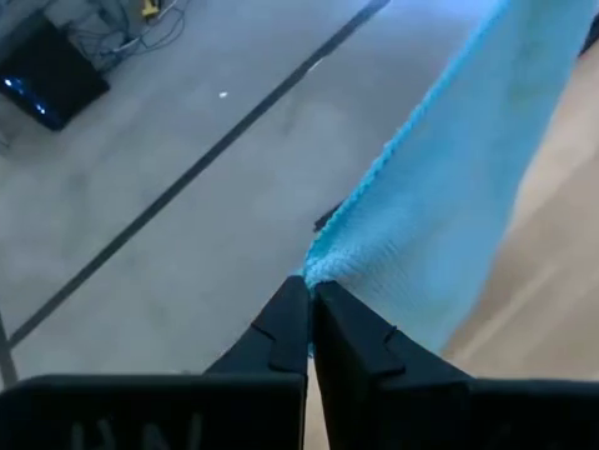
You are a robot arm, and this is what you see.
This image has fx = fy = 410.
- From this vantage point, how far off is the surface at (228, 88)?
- That's 2.13 m.
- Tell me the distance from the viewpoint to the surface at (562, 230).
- Close to 0.47 m.
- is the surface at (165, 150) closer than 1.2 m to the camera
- No.
